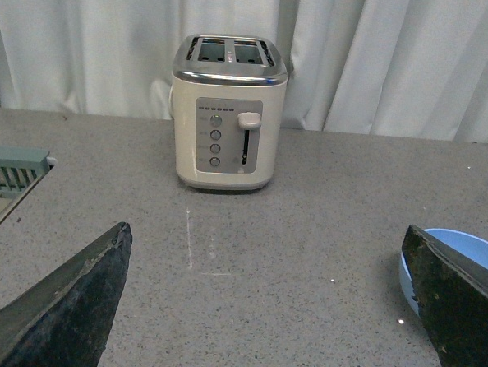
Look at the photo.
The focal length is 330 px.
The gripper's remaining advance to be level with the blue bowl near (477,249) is 20 cm.
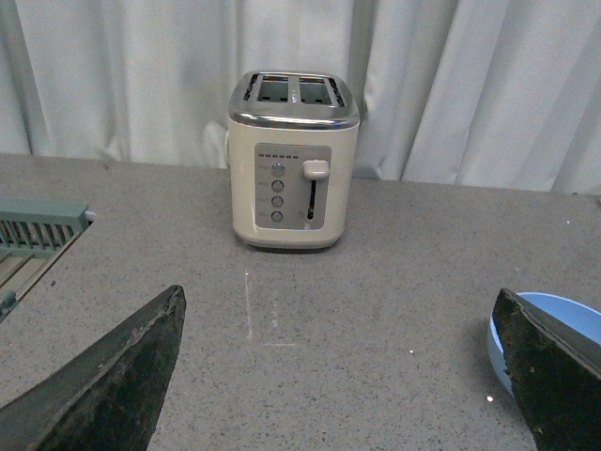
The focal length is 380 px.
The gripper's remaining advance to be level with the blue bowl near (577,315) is 20 cm.
